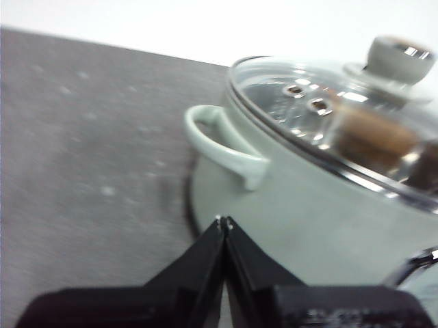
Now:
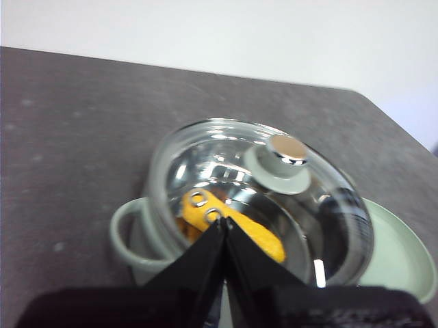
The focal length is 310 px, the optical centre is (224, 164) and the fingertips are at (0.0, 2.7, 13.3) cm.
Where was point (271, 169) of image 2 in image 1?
[387, 70]
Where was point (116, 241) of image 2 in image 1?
[194, 131]
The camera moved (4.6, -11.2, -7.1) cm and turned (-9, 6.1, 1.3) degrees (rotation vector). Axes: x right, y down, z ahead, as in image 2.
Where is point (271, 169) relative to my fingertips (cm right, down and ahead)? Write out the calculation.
Match in image 1: (387, 70)
Lens distortion: small
Corrected for the turn = (387, 70) rotated by (9, -6.1, -1.3) degrees = (353, 17)
Shift in y = 17 − 169 = -152 px
Pixels from centre = 17 − 164 = -147 px
Depth = (focal length × move down − pixels from centre × move ahead) ÷ shift = (310 × (-11.2) − (-147) × (-7.1)) ÷ (-152) = (-3472 − 1043.7) ÷ (-152) = -4515.7 ÷ (-152) = 29.7 cm
Right of the camera = (x − centre x) × depth ÷ focal length = (271 − 224) × 29.7 ÷ 310 = 4.5 cm
Down from the camera = (y − centre y) × depth ÷ focal length = (169 − 164) × 29.7 ÷ 310 = 0.5 cm
Offset = (right, down, depth) − fingertips = (4.5, 0.5, 29.7) − (0.0, 2.7, 13.3) = (4.5, -2.2, 16.4) cm
Between the fingers? no
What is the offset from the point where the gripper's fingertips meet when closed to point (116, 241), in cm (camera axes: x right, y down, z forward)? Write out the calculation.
Match in image 1: (194, 131)
Lens distortion: small
Corrected for the turn = (194, 131) rotated by (9, -6.1, -1.3) degrees = (157, 81)
Shift in y = 81 − 241 = -160 px
Pixels from centre = 81 − 164 = -83 px
Depth = (focal length × move down − pixels from centre × move ahead) ÷ shift = (310 × (-11.2) − (-83) × (-7.1)) ÷ (-160) = (-3472 − 589.3) ÷ (-160) = -4061.3 ÷ (-160) = 25.4 cm
Right of the camera = (x − centre x) × depth ÷ focal length = (116 − 224) × 25.4 ÷ 310 = -8.8 cm
Down from the camera = (y − centre y) × depth ÷ focal length = (241 − 164) × 25.4 ÷ 310 = 6.3 cm
Offset = (right, down, depth) − fingertips = (-8.8, 6.3, 25.4) − (0.0, 2.7, 13.3) = (-8.8, 3.6, 12.1) cm
Between the fingers? no
